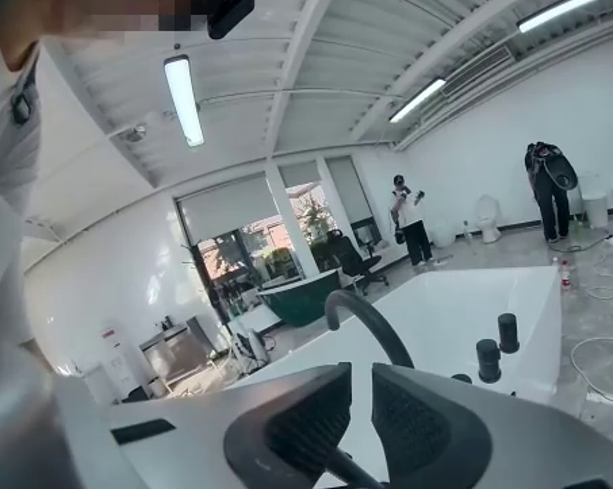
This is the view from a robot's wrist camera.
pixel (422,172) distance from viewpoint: 4.08 m
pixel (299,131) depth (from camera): 3.31 m
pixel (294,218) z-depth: 3.71 m
